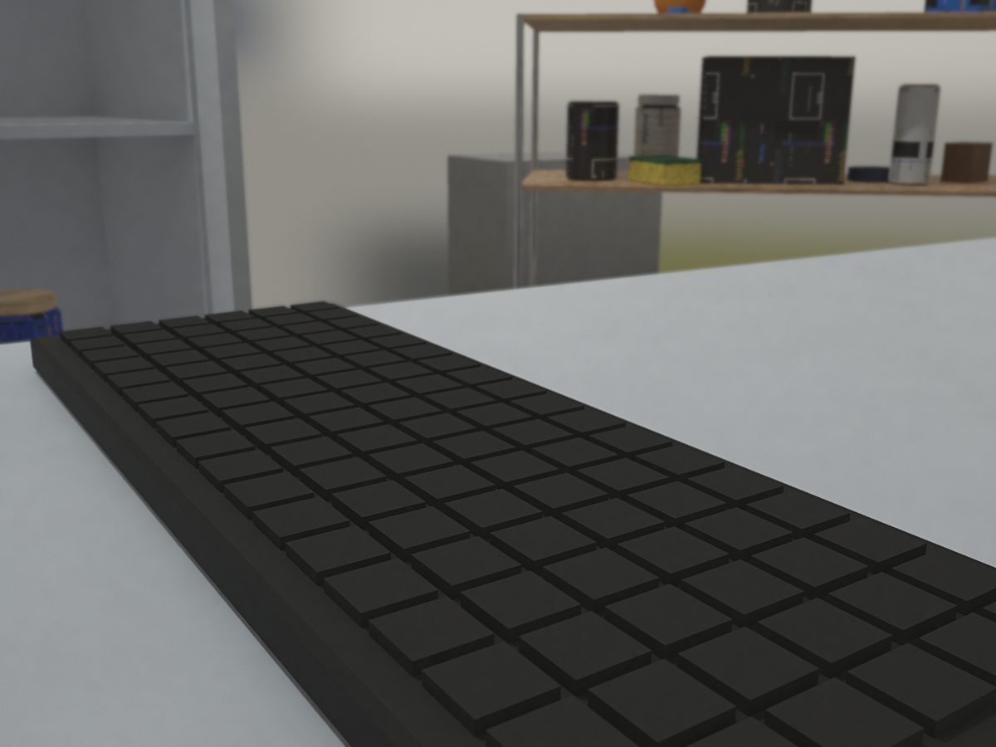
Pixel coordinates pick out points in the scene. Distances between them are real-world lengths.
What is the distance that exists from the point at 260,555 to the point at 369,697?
2.27 inches

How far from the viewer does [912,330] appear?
473 mm

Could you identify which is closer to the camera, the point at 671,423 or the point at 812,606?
the point at 812,606

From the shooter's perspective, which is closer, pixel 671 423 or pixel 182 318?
pixel 671 423

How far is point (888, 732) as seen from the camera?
0.481ft

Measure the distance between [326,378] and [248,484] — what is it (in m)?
0.093

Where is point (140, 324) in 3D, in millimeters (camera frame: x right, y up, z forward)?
(-143, 19, 402)

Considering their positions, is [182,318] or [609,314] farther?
[609,314]

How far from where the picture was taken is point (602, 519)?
0.720 feet

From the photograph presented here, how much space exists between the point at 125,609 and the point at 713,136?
1.280 metres

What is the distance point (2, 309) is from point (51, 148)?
35.9 centimetres

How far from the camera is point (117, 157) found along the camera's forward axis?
4.117 ft

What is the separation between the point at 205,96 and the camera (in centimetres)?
91.7

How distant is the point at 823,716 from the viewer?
0.493ft

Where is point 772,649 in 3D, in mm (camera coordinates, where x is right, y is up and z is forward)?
(46, -46, 169)

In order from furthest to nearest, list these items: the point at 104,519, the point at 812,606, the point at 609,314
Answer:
the point at 609,314
the point at 104,519
the point at 812,606

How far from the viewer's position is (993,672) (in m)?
0.162

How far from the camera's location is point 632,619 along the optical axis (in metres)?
0.178

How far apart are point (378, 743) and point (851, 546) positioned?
106 millimetres

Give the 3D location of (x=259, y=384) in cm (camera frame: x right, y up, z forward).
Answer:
(-7.6, -0.4, 32.3)

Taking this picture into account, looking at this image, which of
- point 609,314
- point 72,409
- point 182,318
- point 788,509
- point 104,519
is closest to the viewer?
point 788,509

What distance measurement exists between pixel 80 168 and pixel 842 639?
4.312 ft

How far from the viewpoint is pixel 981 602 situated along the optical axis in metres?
0.188
